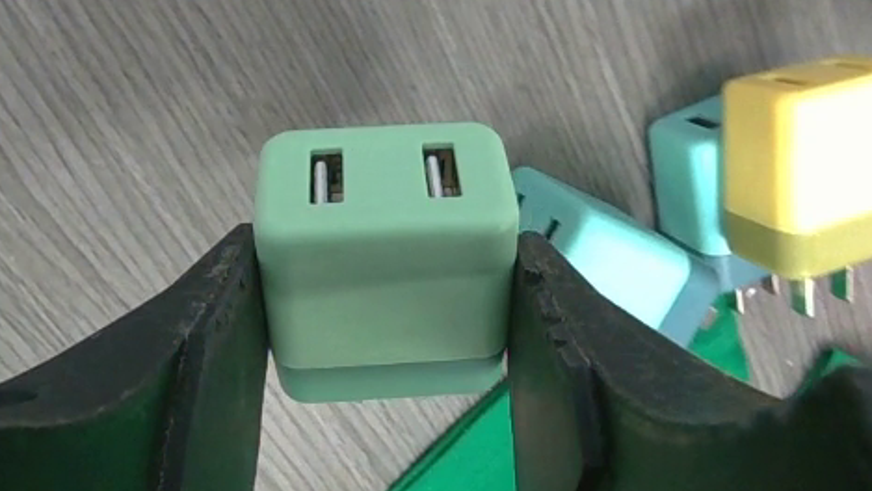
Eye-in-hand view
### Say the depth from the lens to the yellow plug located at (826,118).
17.1 centimetres

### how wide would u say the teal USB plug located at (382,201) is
3.8 centimetres

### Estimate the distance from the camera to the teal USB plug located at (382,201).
11.9 centimetres

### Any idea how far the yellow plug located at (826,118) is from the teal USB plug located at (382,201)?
10.9 centimetres

